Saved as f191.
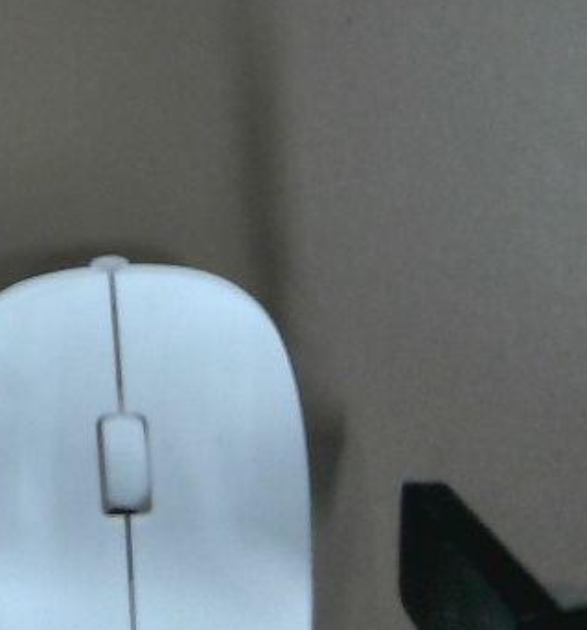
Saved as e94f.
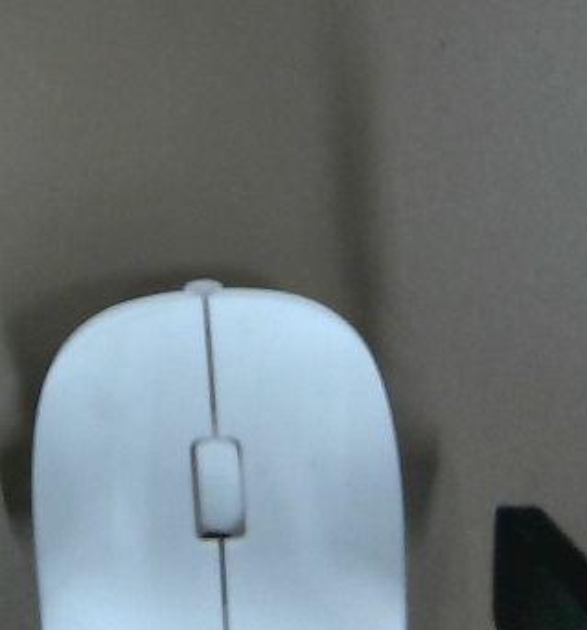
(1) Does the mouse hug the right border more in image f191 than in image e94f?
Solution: no
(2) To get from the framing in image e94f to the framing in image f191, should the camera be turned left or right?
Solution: right
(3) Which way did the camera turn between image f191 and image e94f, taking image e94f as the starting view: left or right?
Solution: right
